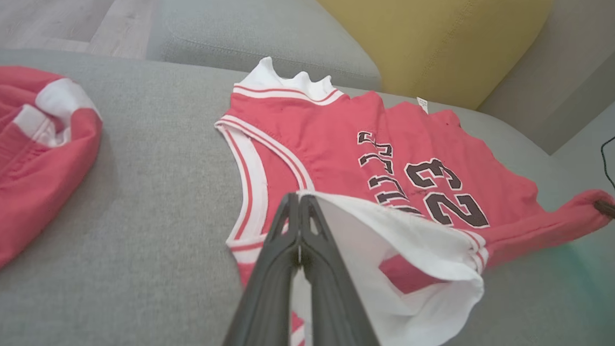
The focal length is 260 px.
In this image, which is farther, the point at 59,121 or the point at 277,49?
the point at 277,49

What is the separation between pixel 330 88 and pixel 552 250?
13.88 inches

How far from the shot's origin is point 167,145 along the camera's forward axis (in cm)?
22.9

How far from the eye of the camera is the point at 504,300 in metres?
0.24

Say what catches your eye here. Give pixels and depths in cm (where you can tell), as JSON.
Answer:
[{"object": "yellow cushion", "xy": [427, 21], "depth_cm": 63.4}, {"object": "garment", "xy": [330, 151], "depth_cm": 28.3}, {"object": "dark cable", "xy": [604, 161]}]

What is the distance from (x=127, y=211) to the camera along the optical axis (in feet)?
0.58

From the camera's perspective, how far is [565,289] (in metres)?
0.29

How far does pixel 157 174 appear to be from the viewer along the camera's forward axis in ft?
0.67

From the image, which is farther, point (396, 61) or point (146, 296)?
point (396, 61)

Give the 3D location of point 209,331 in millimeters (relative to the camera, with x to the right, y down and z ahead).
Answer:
(-58, 94, 150)

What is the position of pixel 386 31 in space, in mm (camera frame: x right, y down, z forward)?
(223, -401, 753)

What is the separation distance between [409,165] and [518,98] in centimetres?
65.9

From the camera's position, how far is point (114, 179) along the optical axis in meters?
0.19

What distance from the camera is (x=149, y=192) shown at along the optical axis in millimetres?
193

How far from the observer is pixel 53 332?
124 mm

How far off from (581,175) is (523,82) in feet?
1.18

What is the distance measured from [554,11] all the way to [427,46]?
35.8 cm

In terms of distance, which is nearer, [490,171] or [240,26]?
[490,171]
